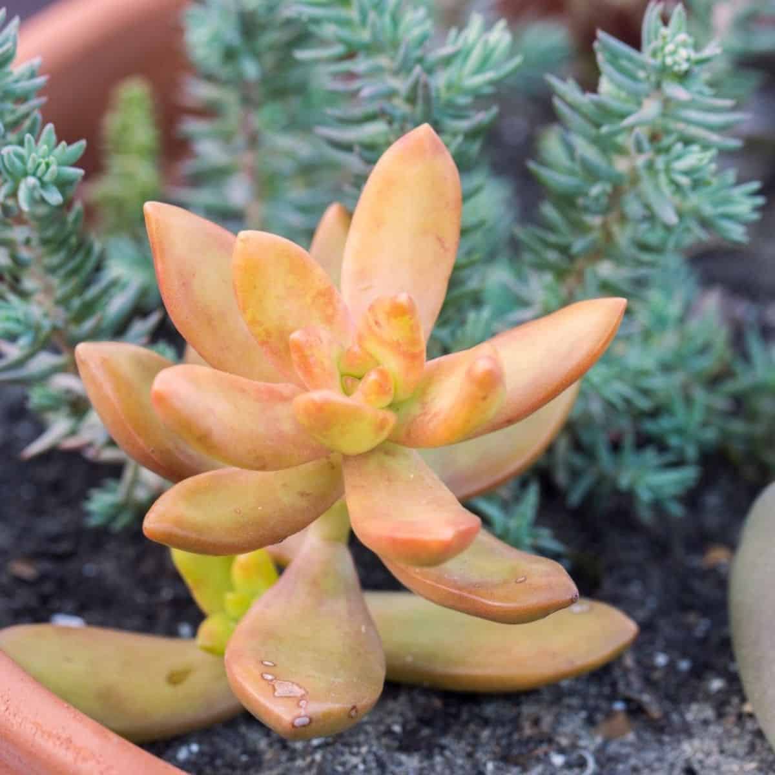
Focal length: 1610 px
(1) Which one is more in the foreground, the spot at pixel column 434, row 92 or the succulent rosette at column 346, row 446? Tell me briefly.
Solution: The succulent rosette at column 346, row 446.
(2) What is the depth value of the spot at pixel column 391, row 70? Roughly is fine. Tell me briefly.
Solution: Approximately 29 cm.
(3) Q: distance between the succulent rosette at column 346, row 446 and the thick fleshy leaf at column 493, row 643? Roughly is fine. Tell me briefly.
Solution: roughly 5 cm
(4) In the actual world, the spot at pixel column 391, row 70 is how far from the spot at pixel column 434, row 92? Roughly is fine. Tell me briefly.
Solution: Around 1 cm, point to point.
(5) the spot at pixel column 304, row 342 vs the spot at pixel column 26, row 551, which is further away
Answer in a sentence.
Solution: That's the spot at pixel column 26, row 551.
